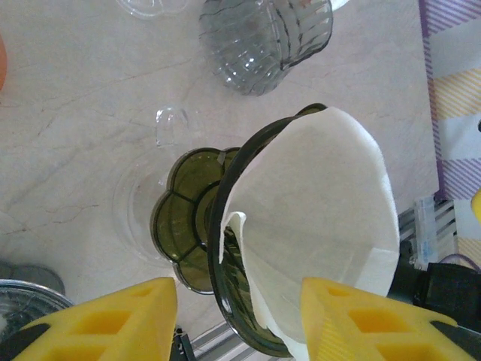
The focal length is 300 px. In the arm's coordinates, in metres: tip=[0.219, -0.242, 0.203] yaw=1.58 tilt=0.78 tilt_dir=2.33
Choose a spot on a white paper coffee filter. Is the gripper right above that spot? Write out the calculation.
White paper coffee filter: pixel (310, 212)
Spot straight below the gripper: (216, 283)
Offset right in the image ≈ 0.073 m
Offset up in the image ≈ 0.021 m
Image right, in the arm's axes = (cos(yaw), sin(yaw)) = (cos(1.58), sin(1.58)) = (-0.009, 1.000)
Image up, in the arm's axes = (-sin(yaw), cos(yaw)) = (-1.000, -0.009)
Move = offset right × image right + offset up × image up = 0.073 × (-0.009, 1.000) + 0.021 × (-1.000, -0.009) = (-0.022, 0.073) m
Goal = tip + move = (0.219, -0.242) + (-0.022, 0.073) = (0.197, -0.169) m
Distance to move = √((-0.022)² + 0.073²) = 0.076 m
Lined up (within 0.02 m)? 0.076 ≥ 0.02, so no
